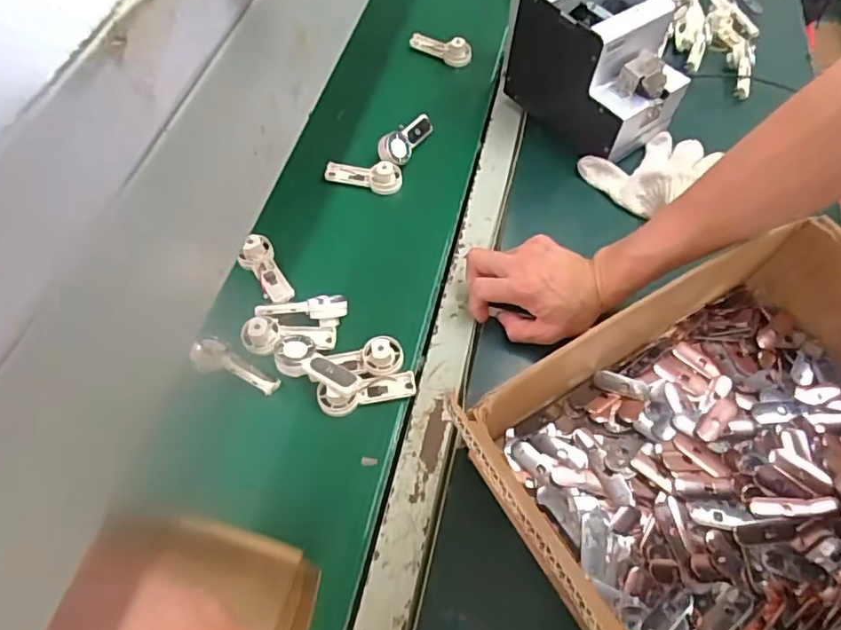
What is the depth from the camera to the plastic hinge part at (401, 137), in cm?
68.3
